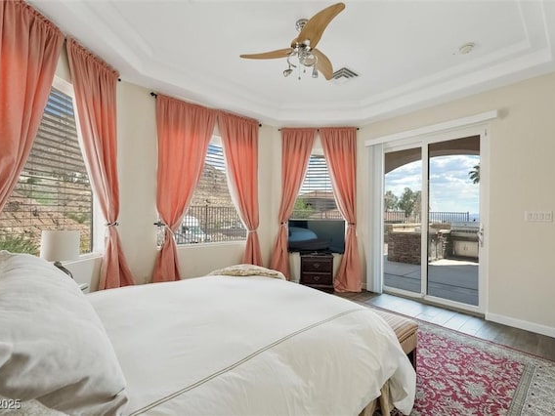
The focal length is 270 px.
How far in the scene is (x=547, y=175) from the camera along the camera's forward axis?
9.12 ft

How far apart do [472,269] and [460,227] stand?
554 millimetres

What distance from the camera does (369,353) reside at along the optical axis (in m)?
1.35

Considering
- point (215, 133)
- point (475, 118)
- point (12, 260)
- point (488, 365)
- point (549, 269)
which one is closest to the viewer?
point (12, 260)

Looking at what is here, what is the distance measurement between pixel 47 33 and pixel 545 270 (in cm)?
511

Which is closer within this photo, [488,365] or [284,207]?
[488,365]

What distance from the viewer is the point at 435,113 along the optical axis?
364cm

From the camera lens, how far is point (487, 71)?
9.81 feet

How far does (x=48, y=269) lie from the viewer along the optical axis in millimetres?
1118

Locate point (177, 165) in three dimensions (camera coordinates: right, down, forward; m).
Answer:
(-1.30, -0.55, 3.50)

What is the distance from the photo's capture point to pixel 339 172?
175 inches

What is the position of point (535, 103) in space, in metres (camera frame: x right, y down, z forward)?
(2.78, -1.13, 2.87)

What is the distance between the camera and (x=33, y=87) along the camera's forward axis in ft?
6.62

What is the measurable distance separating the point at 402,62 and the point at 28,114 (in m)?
3.54

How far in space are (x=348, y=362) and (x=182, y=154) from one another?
3.11 meters

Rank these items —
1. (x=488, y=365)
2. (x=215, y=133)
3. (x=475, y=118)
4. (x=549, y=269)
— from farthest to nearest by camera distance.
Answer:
1. (x=215, y=133)
2. (x=475, y=118)
3. (x=549, y=269)
4. (x=488, y=365)

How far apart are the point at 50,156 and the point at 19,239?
752 mm

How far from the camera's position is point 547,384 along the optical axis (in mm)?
1948

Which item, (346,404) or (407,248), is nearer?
(346,404)

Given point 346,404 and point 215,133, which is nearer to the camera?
point 346,404

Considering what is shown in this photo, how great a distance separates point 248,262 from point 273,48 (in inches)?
114

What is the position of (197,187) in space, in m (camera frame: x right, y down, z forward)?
(-1.15, -0.29, 3.89)

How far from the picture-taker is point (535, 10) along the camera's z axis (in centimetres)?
216
